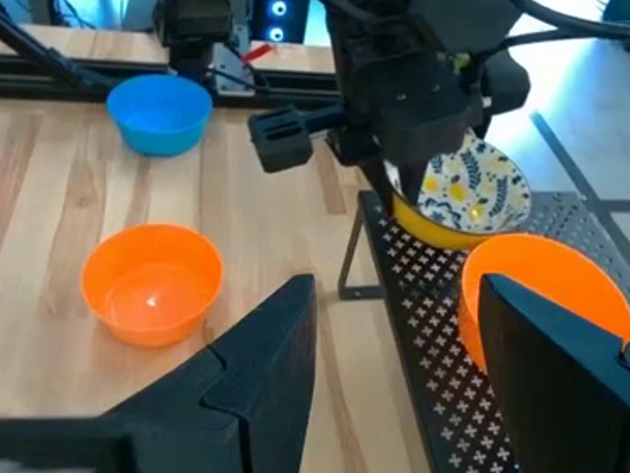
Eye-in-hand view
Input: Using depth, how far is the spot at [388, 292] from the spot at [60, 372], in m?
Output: 0.282 meters.
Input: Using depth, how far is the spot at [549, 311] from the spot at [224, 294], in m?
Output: 0.482 meters.
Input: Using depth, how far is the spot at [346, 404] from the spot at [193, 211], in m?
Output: 0.271 meters.
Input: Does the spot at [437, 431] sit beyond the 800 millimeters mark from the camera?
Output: No.
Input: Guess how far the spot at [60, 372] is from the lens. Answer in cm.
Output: 47.5 centimeters.
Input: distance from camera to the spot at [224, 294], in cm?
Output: 54.8 centimeters.
